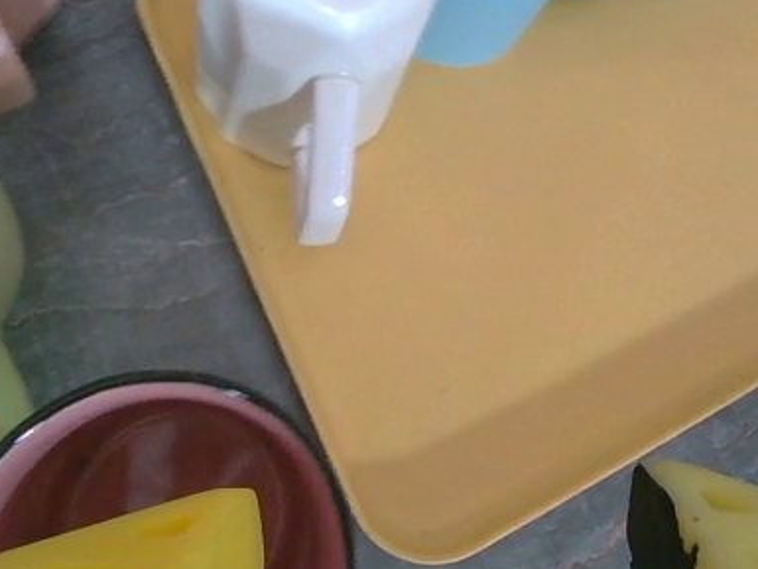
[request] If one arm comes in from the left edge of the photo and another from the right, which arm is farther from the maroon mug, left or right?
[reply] Right
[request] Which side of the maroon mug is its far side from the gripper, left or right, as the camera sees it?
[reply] Left
